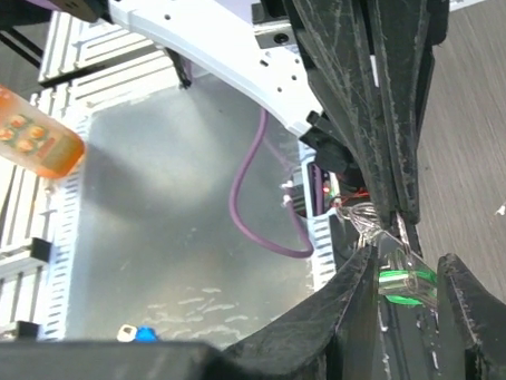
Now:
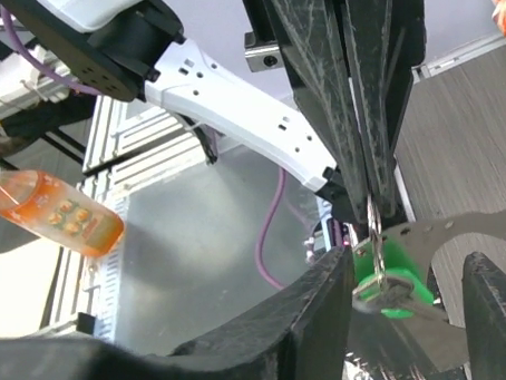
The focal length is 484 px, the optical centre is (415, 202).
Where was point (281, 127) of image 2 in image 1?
[263, 63]
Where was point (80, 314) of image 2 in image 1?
[35, 239]
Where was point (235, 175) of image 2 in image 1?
[211, 105]
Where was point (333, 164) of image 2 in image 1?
[321, 113]
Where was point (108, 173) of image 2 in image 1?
[68, 86]
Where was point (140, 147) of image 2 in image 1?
[106, 61]
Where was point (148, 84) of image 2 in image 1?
[113, 3]
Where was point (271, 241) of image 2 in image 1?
[246, 180]
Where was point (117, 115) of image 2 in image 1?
[79, 22]
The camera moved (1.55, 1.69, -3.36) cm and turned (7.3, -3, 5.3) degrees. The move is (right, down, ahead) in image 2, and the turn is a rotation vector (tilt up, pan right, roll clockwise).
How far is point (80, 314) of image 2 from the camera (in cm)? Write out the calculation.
In image 1: (35, 239)
Lens distortion: too large to triangulate
Estimated depth: about 68.6 cm
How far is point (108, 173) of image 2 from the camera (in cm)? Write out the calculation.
In image 1: (68, 86)
Lens distortion: too large to triangulate
Estimated depth: about 87.7 cm
